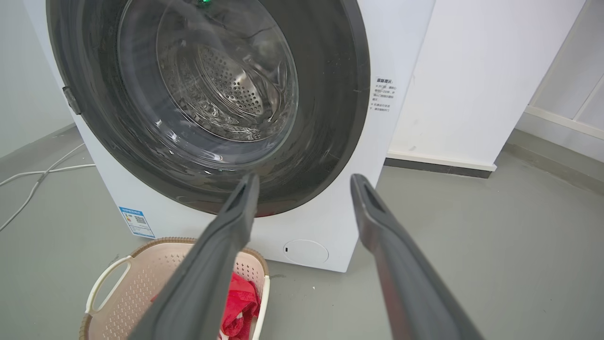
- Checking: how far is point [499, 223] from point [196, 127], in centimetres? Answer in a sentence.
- The actual distance between point [499, 223] and point [196, 127] is close to 101.1 centimetres.
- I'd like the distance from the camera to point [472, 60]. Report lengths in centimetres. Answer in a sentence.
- In camera coordinates, point [472, 60] has a depth of 78.2 centimetres.
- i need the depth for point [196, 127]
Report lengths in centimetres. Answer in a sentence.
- Point [196, 127] has a depth from the camera of 46.5 centimetres.
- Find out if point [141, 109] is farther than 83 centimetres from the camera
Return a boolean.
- False
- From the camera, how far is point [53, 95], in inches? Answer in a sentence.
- Point [53, 95] has a depth from the camera of 40.0 inches.
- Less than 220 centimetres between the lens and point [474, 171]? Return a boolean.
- True
